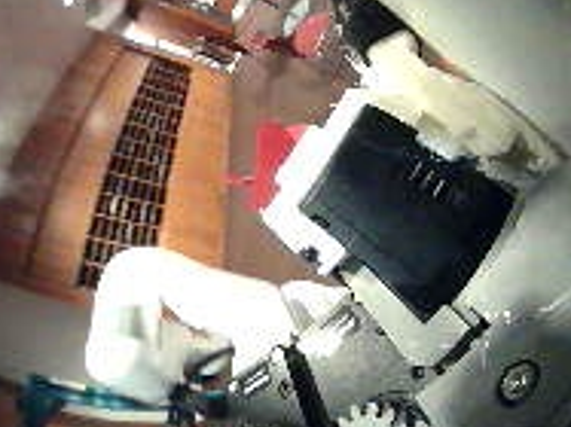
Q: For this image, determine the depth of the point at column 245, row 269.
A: 2508 millimeters
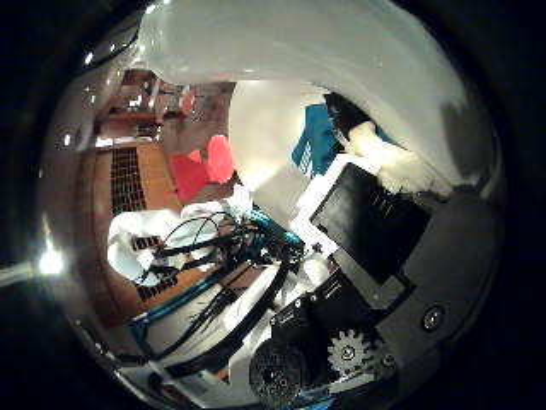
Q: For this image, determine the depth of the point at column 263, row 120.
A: 441 millimeters
